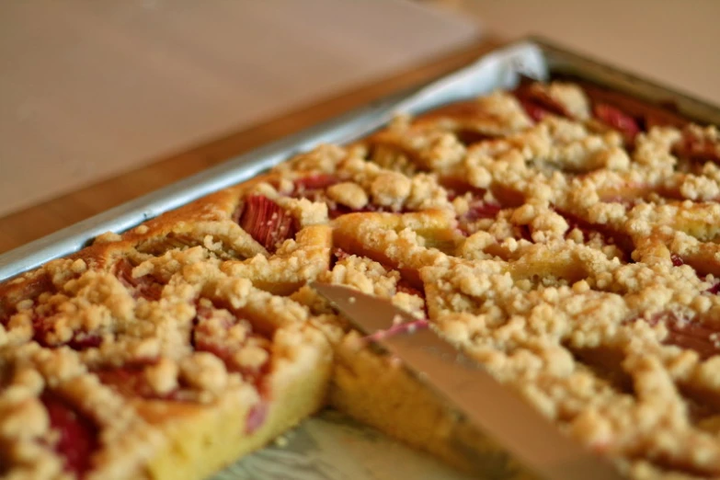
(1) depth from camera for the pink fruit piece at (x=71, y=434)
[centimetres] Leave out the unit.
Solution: 36.3
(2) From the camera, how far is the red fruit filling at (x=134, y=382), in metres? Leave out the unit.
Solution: 0.381
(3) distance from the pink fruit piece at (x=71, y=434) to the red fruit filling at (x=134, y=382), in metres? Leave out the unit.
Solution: 0.028
